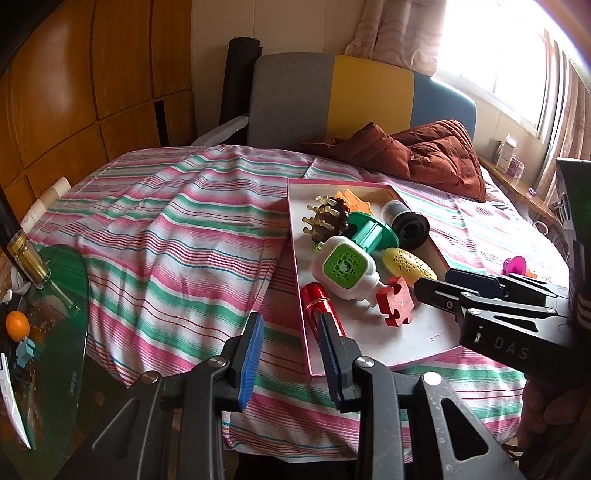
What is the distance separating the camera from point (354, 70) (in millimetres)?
716

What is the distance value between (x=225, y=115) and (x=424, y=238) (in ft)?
3.83

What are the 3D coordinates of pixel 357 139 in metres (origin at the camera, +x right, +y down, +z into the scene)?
(0.146, -0.258, 0.434)

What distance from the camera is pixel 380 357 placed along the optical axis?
18.3cm

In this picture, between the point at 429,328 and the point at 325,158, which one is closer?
the point at 429,328

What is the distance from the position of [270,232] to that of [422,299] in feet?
0.69

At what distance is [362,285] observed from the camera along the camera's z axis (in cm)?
20.3

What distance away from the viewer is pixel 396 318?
0.19 meters

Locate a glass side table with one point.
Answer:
[55, 314]

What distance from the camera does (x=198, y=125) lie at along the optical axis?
1233 mm

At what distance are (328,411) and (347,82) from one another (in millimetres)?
1098

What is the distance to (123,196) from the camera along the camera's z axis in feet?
1.22

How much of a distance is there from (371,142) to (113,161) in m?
0.81

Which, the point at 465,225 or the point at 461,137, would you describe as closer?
the point at 465,225

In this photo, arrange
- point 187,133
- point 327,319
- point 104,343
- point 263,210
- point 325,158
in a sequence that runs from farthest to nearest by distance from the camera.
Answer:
point 187,133, point 325,158, point 263,210, point 104,343, point 327,319

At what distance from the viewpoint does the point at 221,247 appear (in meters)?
0.28

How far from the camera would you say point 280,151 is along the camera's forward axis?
522 mm

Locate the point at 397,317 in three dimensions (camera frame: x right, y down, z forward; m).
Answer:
(0.100, 0.056, 0.192)
